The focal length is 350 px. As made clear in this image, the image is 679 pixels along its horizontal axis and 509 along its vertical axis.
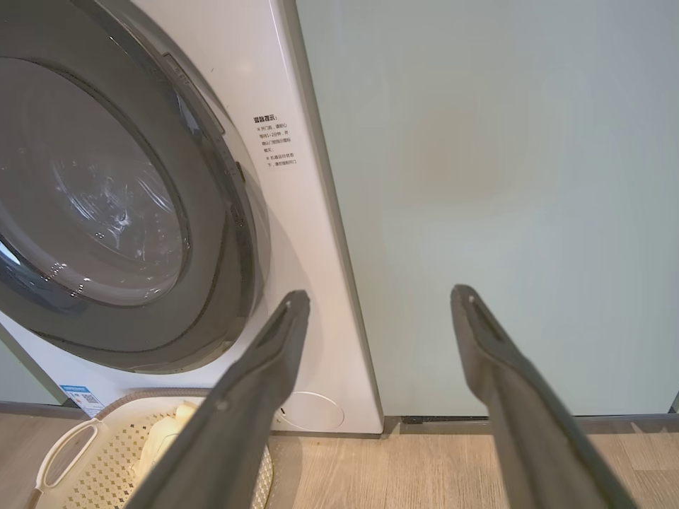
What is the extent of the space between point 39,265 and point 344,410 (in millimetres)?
464

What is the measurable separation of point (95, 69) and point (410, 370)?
46.0cm

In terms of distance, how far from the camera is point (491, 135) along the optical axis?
11.02 inches

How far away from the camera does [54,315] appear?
1.632ft

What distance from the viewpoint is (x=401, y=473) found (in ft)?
1.712

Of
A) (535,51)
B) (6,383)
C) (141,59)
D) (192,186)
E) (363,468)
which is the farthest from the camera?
(6,383)

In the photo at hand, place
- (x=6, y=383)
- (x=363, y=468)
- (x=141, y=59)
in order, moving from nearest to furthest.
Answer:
1. (x=141, y=59)
2. (x=363, y=468)
3. (x=6, y=383)

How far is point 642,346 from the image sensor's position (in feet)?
1.199

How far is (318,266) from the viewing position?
1.278ft

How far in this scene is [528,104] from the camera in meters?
0.262

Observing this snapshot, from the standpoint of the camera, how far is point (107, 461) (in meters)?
0.568

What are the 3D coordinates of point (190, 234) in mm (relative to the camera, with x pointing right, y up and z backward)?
(-152, 20, -374)

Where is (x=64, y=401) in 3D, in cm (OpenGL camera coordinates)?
(-53.5, -28.8, -71.5)

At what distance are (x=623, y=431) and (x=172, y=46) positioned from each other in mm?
769

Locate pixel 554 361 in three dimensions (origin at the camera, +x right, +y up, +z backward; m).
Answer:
(0.268, -0.136, -0.403)

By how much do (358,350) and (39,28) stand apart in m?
0.451

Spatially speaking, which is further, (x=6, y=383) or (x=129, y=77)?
(x=6, y=383)

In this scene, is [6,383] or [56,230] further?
[6,383]

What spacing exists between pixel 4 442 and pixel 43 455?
5.46 inches

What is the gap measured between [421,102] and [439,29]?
0.053 m

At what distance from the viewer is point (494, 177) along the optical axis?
298 mm

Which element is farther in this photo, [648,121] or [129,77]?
[129,77]

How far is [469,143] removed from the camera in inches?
11.31
